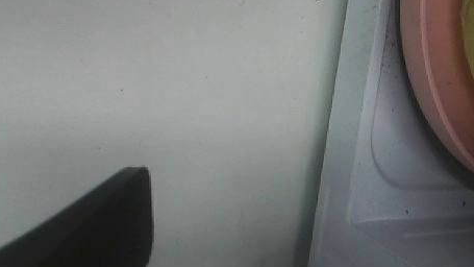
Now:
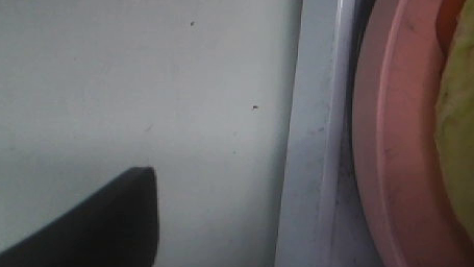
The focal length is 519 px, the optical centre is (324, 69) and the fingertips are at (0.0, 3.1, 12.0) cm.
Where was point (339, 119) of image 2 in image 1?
[388, 0]
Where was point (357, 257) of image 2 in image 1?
[395, 107]
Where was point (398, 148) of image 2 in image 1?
[433, 24]
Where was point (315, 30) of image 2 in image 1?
out of view
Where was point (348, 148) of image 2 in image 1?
[393, 25]
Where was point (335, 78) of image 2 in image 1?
out of view
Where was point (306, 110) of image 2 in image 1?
out of view
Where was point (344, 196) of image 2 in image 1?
[387, 61]
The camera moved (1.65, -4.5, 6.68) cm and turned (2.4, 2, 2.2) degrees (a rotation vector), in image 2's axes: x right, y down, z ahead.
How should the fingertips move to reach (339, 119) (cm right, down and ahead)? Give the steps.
Same point in image 1: (388, 0)
Lens distortion: small
Without the rotation = (388, 0) rotated by (-2.4, -2, -2.2) degrees = (367, 20)
Parallax in y = 20 - 119 = -99 px
Pixels from centre = 20 - 69 = -49 px
Depth = (focal length · move down - pixels from centre · move ahead) / parallax = (519 · (-4.5) - (-49) · 6.68) / (-99) = (-2335.5 - (-327.32)) / (-99) = -2008.18 / (-99) = 20.3 cm
Right of the camera = (x - centre x) · depth / focal length = (339 - 324) · 20.3 / 519 = 0.6 cm
Down from the camera = (y - centre y) · depth / focal length = (119 - 69) · 20.3 / 519 = 2.0 cm
Offset = (right, down, depth) - fingertips = (0.6, 2.0, 20.3) - (0.0, 3.1, 12.0) = (0.6, -1.1, 8.3) cm
Between the fingers? no
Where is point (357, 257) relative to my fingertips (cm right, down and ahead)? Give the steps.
Same point in image 1: (395, 107)
Lens distortion: small
Without the rotation = (395, 107) rotated by (-2.4, -2, -2.2) degrees = (379, 126)
Parallax in y = 126 - 257 = -131 px
Pixels from centre = 126 - 69 = 57 px
Depth = (focal length · move down - pixels from centre · move ahead) / parallax = (519 · (-4.5) - 57 · 6.68) / (-131) = (-2335.5 - 380.76) / (-131) = -2716.26 / (-131) = 20.7 cm
Right of the camera = (x - centre x) · depth / focal length = (357 - 324) · 20.7 / 519 = 1.3 cm
Down from the camera = (y - centre y) · depth / focal length = (257 - 69) · 20.7 / 519 = 7.5 cm
Offset = (right, down, depth) - fingertips = (1.3, 7.5, 20.7) - (0.0, 3.1, 12.0) = (1.3, 4.4, 8.7) cm
Between the fingers? no
